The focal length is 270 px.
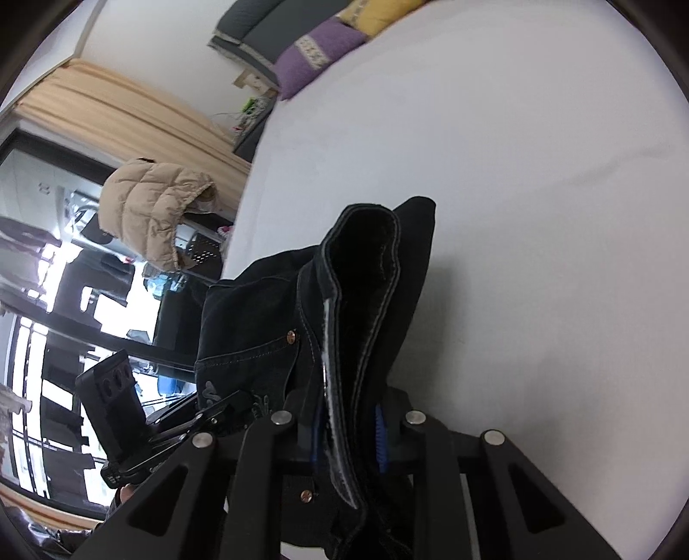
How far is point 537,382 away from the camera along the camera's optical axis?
14.6 centimetres

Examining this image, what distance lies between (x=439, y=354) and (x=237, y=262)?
50.0 cm

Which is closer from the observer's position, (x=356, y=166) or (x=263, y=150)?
(x=356, y=166)

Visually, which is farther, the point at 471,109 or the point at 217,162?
the point at 217,162

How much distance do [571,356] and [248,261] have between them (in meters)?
0.540

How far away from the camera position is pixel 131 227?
1000mm

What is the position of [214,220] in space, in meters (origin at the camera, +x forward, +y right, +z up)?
(1.508, -0.832, 0.488)

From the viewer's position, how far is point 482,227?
213mm

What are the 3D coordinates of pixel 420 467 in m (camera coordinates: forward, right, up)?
(0.061, 0.021, -0.047)

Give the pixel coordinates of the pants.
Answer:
(366,280)

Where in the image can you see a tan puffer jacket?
[150, 206]

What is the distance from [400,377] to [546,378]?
124 millimetres

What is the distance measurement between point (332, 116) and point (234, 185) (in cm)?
148.0

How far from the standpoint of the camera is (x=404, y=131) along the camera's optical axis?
327mm

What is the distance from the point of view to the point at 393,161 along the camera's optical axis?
32.2 centimetres

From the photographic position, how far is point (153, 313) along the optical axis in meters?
2.344

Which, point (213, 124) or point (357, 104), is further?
point (213, 124)

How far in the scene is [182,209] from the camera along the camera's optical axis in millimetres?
1165

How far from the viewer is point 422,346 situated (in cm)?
22.0
